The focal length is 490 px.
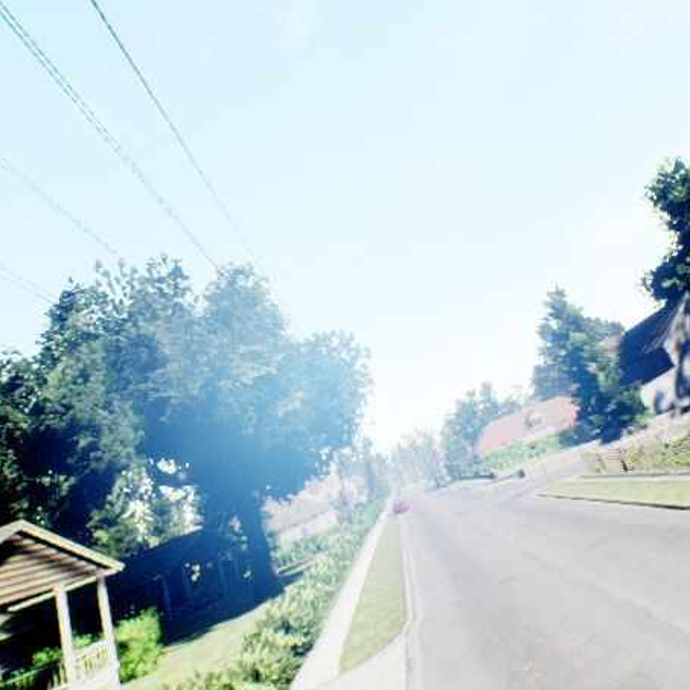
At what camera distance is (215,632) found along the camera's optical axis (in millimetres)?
26409

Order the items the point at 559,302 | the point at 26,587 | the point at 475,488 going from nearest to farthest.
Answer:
the point at 26,587, the point at 559,302, the point at 475,488

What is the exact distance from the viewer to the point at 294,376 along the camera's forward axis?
93.6 ft

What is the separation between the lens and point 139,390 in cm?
2816

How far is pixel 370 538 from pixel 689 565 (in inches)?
1421

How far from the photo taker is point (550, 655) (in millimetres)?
8727

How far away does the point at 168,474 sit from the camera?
32.3m

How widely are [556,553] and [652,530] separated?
9.63ft

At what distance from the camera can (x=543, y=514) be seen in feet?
75.1

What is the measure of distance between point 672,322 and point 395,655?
51.7m

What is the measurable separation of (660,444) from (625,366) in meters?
42.8

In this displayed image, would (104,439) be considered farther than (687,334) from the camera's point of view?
No

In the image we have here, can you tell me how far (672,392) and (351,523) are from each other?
118 ft

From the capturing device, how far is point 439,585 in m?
17.2

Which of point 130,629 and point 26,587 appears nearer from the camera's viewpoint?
point 26,587

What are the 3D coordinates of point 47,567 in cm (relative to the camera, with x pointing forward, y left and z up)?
(1857, 1046, -785)

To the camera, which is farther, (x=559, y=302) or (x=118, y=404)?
(x=559, y=302)

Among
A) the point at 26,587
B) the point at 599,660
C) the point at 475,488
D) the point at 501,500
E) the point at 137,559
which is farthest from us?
the point at 475,488

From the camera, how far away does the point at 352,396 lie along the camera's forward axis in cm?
3698

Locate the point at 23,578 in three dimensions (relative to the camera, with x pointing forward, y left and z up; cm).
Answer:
(1736, 1053, -766)

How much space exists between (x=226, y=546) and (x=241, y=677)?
34738 mm

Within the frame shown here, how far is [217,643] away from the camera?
2320cm

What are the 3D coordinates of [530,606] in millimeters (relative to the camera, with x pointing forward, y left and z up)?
(11508, -4390, -6111)
